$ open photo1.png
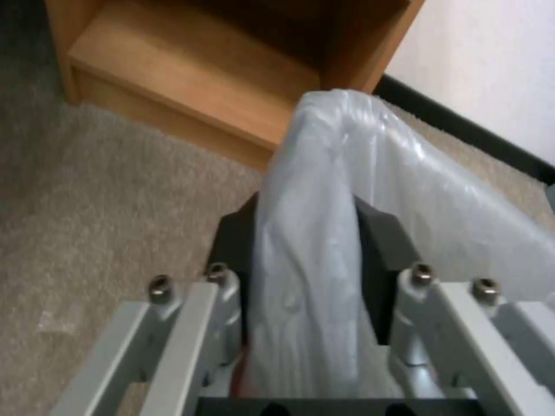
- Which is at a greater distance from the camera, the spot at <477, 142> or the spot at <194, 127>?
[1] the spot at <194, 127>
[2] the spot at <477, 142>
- [2] the spot at <477, 142>
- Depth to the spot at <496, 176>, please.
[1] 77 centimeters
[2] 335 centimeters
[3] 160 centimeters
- [1] 77 centimeters
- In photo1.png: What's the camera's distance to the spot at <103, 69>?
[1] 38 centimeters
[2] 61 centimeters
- [1] 38 centimeters
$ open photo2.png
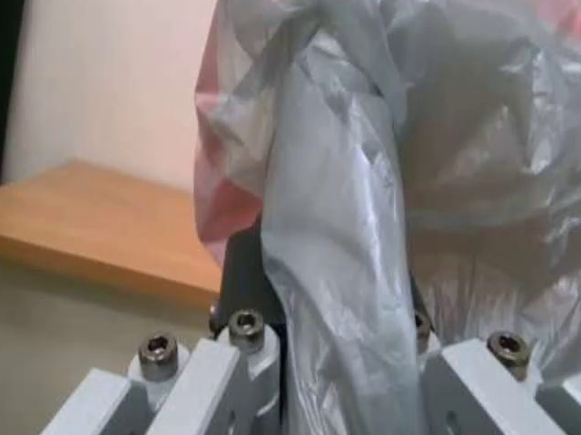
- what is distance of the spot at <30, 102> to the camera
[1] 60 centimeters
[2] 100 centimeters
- [1] 60 centimeters
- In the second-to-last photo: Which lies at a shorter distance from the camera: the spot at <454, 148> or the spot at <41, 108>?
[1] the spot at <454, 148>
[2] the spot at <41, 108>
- [2] the spot at <41, 108>
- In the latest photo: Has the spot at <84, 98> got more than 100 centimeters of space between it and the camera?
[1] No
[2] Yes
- [1] No
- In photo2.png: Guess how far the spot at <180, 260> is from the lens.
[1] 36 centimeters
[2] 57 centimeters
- [1] 36 centimeters
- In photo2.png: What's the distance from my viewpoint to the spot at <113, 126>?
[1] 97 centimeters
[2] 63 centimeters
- [2] 63 centimeters
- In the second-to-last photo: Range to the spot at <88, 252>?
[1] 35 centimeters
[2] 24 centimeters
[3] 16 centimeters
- [1] 35 centimeters
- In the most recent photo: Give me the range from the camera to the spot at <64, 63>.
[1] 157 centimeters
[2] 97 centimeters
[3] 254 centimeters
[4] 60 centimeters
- [4] 60 centimeters
